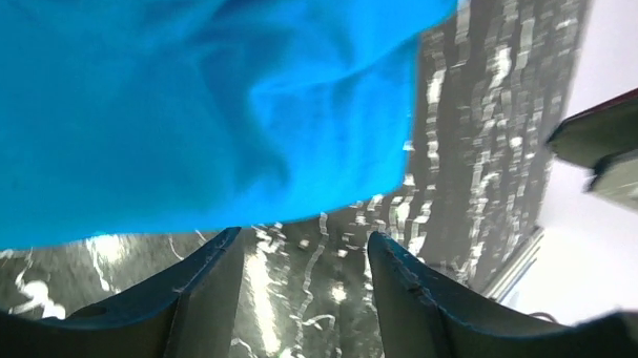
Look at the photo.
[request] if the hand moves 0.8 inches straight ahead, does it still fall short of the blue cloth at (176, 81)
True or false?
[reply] True
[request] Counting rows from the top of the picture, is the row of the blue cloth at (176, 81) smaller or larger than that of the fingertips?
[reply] Smaller
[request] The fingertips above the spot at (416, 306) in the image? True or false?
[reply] True
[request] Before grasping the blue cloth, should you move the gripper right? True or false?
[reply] False
